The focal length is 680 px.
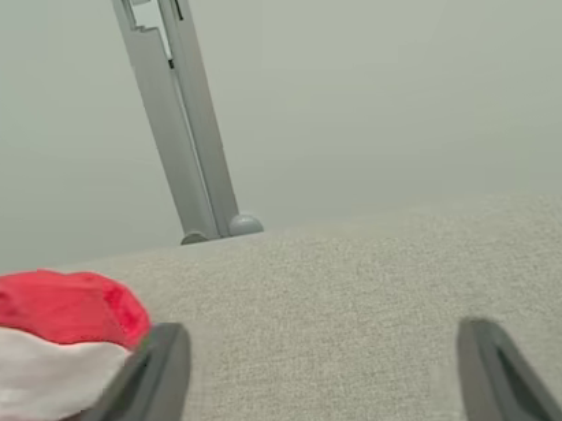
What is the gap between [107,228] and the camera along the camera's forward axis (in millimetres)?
820

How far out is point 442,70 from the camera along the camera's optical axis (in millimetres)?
748

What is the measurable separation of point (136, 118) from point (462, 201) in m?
0.42

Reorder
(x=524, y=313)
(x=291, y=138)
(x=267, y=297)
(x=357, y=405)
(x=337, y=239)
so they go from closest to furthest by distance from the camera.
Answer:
(x=357, y=405) → (x=524, y=313) → (x=267, y=297) → (x=337, y=239) → (x=291, y=138)

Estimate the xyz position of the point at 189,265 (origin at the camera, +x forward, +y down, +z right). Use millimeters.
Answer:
(442, 37, -60)

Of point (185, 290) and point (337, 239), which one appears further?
point (337, 239)

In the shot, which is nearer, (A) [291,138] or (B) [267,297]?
(B) [267,297]

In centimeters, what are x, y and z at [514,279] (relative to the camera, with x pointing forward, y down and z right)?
(34.9, 3.6, 12.2)

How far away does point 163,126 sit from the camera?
77.6 centimetres

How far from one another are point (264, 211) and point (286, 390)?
532 mm

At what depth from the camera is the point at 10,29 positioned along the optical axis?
2.403ft

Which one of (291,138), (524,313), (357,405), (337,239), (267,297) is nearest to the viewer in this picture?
(357,405)

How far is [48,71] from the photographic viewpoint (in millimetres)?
749

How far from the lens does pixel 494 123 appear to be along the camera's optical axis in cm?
77.0

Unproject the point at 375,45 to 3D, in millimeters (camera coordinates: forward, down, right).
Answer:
(740, -173, 100)

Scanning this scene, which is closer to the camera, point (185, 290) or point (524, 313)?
point (524, 313)

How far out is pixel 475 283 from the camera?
353 mm

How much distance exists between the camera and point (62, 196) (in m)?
0.81

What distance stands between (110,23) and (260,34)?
156mm

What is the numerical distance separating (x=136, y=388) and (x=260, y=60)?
684 millimetres

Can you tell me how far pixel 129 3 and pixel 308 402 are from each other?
21.83 inches

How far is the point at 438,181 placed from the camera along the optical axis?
79.9 cm

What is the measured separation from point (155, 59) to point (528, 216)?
1.519ft
